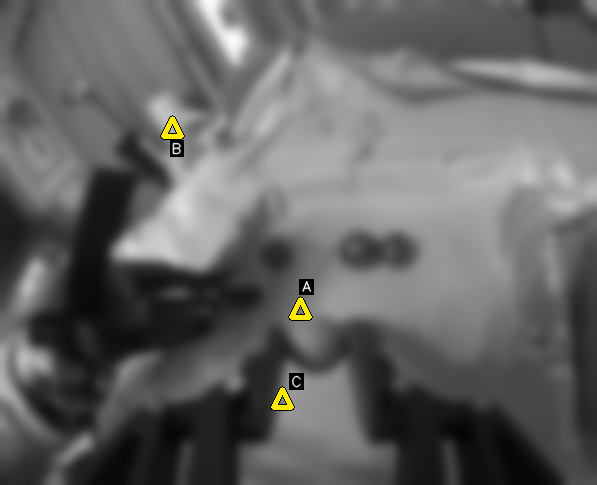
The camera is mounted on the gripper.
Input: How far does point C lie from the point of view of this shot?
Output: Its depth is about 16 centimeters.
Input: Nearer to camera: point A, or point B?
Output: Point A, it seems.
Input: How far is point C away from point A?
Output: Around 7 centimeters.
